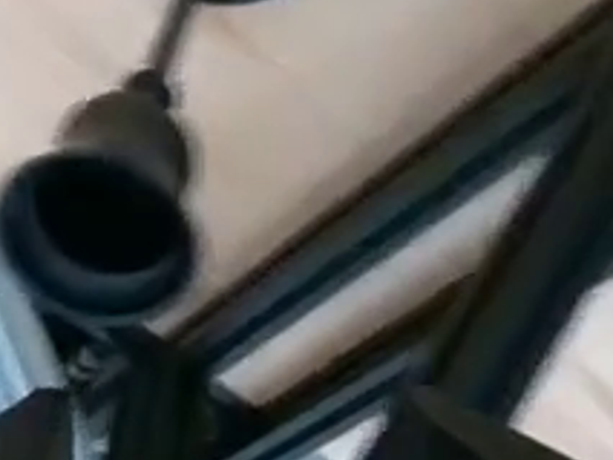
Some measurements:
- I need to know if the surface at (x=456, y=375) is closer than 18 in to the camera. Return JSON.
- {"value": true}
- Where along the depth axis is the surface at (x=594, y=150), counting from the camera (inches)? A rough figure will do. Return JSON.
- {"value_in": 10}
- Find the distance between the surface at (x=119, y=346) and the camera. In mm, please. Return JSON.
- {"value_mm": 380}
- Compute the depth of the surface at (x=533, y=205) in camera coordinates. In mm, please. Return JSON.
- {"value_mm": 246}
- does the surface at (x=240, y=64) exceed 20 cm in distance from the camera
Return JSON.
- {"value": true}
